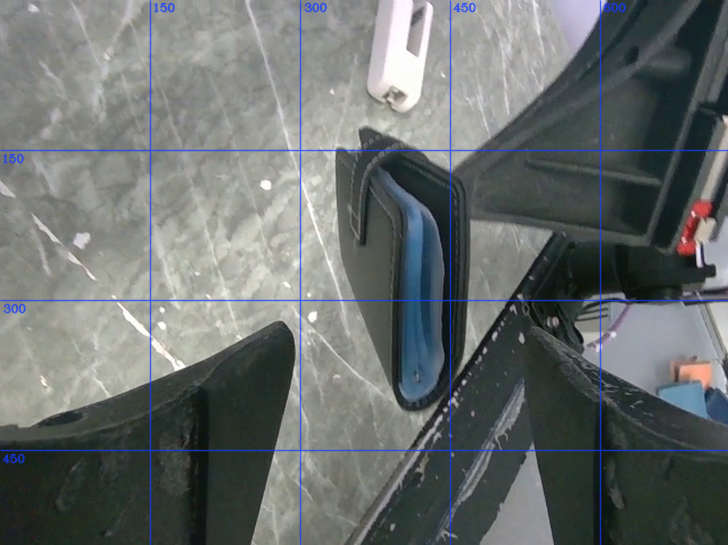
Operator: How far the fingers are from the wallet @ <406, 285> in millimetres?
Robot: About 16 mm
